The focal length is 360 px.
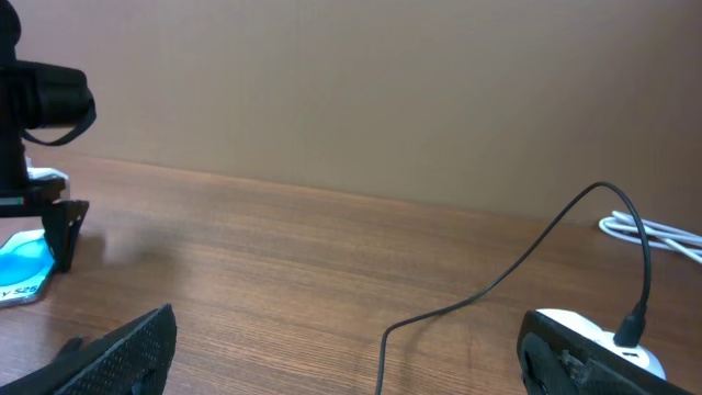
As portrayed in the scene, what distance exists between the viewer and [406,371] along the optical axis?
0.993 feet

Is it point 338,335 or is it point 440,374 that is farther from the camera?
point 338,335

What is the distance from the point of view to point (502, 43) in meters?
0.500

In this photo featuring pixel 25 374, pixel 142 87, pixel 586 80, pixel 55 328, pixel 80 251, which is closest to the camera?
pixel 25 374

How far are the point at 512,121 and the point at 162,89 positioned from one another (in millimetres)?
594

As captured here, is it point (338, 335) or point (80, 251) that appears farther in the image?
point (80, 251)

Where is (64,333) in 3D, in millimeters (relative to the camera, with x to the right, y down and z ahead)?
(-252, 121, 314)

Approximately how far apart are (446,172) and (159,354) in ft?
1.820

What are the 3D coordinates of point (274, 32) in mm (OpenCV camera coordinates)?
(-114, -257, 555)

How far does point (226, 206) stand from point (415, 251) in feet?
0.970

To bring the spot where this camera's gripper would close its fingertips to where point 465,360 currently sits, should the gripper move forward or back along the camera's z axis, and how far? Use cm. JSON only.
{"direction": "forward", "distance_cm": 22.2}

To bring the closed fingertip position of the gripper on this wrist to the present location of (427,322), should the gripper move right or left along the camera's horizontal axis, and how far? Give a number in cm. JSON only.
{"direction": "right", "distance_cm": 8.0}

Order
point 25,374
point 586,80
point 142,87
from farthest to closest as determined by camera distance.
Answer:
point 142,87 → point 586,80 → point 25,374

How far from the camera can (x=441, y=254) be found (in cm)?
47.1

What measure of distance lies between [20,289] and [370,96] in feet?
1.611

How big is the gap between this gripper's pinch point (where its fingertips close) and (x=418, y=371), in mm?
246

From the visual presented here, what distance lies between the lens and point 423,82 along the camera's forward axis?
0.543m

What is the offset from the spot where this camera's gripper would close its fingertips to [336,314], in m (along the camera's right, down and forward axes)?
(-0.011, 0.084, 0.263)

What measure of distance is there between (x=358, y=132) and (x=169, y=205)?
31.8 centimetres

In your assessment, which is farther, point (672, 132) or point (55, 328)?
point (672, 132)

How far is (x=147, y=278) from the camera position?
38.8 centimetres

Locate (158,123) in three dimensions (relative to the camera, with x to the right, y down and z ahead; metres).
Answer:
(-0.353, -0.137, 0.661)

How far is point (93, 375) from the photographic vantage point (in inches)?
2.55

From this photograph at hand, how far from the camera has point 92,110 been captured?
414 mm

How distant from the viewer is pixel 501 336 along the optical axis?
345mm

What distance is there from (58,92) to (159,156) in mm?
330

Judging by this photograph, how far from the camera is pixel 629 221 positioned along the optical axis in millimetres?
545
